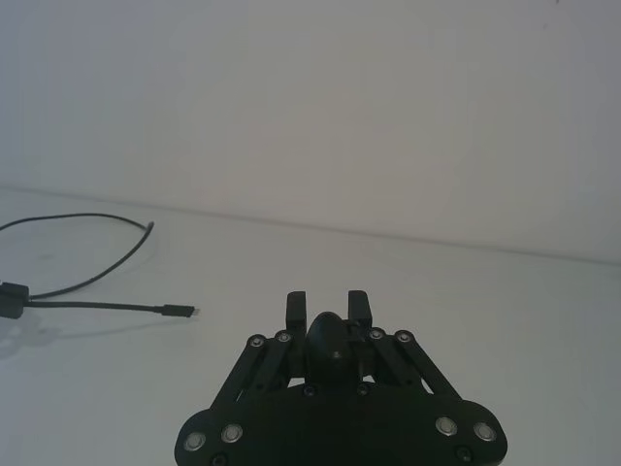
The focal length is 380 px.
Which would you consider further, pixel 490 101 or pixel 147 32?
pixel 147 32

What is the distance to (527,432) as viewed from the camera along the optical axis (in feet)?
1.104

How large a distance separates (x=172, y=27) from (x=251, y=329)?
46.5 cm

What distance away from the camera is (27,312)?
1.503 ft

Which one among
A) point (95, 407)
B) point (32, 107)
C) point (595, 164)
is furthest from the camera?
point (32, 107)

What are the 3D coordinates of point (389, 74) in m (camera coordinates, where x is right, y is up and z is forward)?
(0.108, 0.222, 0.531)

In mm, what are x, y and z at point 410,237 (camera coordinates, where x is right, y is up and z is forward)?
(166, -7, 644)

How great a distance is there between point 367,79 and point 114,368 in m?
0.483

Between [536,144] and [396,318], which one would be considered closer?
[396,318]

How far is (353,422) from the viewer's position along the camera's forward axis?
10.2cm

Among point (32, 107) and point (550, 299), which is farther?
point (32, 107)

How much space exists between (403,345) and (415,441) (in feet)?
0.154

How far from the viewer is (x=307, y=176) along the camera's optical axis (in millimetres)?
639

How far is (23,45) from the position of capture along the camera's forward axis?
64.6cm

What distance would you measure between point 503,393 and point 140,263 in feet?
1.591

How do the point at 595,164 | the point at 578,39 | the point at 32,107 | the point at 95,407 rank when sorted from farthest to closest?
the point at 32,107 > the point at 595,164 > the point at 578,39 > the point at 95,407

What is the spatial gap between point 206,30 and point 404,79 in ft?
0.986

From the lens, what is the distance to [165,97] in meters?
0.630

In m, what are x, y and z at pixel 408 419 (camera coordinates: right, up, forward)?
(0.026, -0.051, 0.103)

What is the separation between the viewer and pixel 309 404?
0.109 meters

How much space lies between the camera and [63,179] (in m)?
0.765

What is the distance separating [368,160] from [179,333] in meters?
0.370

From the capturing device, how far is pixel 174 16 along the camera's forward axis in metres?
0.565
